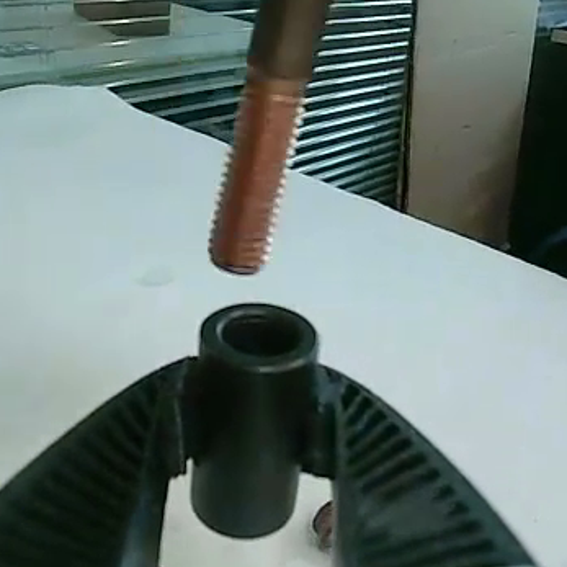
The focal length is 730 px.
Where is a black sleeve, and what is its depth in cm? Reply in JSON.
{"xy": [257, 363], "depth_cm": 11.5}
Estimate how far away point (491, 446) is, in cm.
31.7
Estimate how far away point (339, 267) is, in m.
0.456
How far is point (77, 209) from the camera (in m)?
0.508
